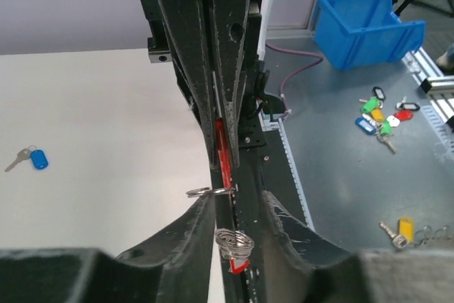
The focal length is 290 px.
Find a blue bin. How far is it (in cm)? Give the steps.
Location: (364, 37)
Opposite edges: (315, 35), (424, 35)
Size in the image = 424 - 315 = 109 px
Real size ≈ 25.5 cm
Depth = focal length × real size / size in the image = 290 × 25.5 / 109 = 67.8 cm
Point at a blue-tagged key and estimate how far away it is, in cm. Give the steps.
Location: (362, 123)
Opposite edges: (357, 118), (374, 133)
Size in the image = √((374 - 357)² + (133 - 118)²) = 23 px
Real size ≈ 4.9 cm
Depth = focal length × real size / size in the image = 290 × 4.9 / 23 = 61.8 cm
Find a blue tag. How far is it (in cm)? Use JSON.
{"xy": [37, 155], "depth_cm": 53.6}
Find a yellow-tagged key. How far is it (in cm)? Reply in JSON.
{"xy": [405, 221], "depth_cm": 50.4}
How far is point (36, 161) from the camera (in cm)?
53.0
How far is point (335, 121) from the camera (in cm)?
62.9
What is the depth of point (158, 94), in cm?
65.1
